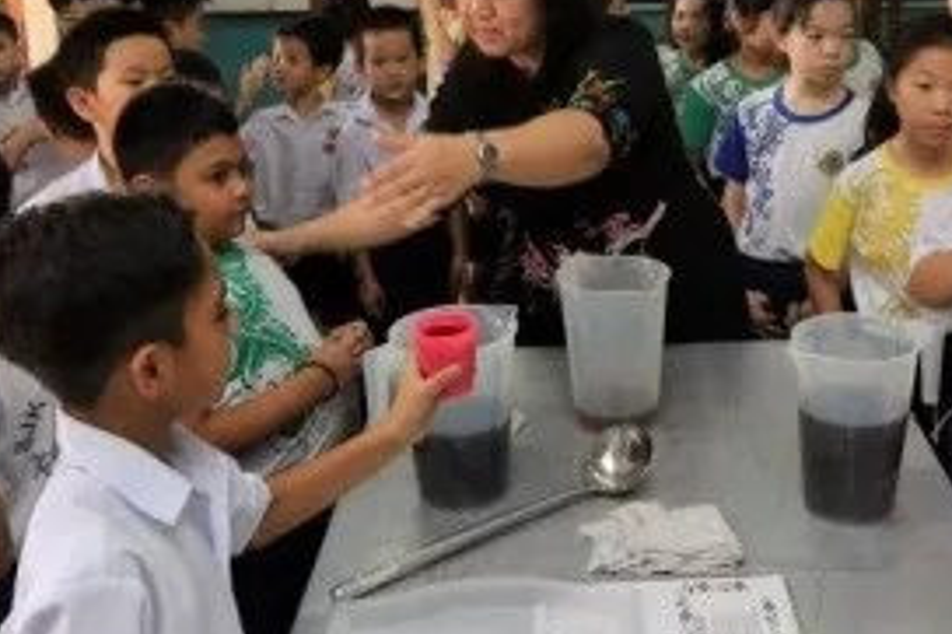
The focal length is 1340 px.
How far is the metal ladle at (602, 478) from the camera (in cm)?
154.5
